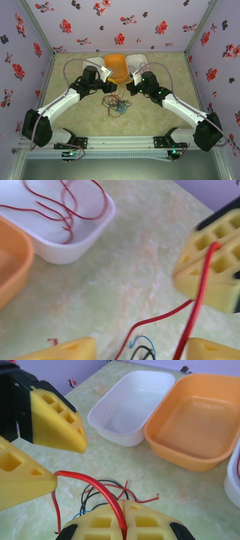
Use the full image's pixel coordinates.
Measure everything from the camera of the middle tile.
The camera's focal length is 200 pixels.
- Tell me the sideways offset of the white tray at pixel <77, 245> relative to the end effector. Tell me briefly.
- It's 9.1 cm left.
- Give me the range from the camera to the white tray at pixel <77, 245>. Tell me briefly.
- That's 28.6 cm.
